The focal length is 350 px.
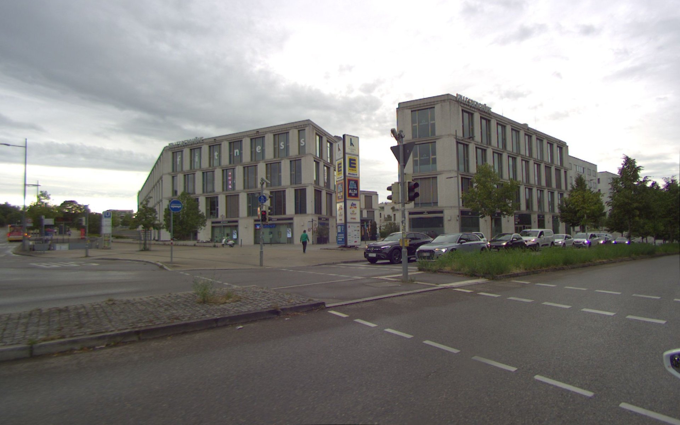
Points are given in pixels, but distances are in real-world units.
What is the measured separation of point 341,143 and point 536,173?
39600mm

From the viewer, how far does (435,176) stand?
132 ft

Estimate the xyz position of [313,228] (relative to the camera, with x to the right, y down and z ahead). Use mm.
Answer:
(-3794, 1724, 46222)

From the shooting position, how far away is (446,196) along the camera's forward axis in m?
39.5

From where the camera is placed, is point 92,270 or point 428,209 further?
point 428,209

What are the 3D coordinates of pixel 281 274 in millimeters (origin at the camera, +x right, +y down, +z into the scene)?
(-1952, 1823, 11135)

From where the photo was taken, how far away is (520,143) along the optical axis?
51.5 meters

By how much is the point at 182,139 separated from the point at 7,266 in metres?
48.1

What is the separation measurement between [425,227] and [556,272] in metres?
27.3

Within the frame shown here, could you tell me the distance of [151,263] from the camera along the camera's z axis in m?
15.9

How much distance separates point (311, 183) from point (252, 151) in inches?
467

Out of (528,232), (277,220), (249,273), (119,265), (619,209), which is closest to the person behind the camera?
(249,273)

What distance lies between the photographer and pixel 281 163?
49404 mm

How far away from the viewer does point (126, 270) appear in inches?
499

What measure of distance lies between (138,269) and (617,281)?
621 inches

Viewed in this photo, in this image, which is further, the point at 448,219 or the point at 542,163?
the point at 542,163

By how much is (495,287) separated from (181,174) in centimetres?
5855

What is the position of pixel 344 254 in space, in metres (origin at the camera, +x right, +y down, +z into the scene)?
(0.10, 2.27, 21.08)

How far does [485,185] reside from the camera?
108 feet

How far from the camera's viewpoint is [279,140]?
49.9m

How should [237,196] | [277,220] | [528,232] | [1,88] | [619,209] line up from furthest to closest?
[277,220] → [237,196] → [528,232] → [619,209] → [1,88]

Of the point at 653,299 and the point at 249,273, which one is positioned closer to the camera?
the point at 653,299

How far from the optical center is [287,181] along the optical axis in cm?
4868
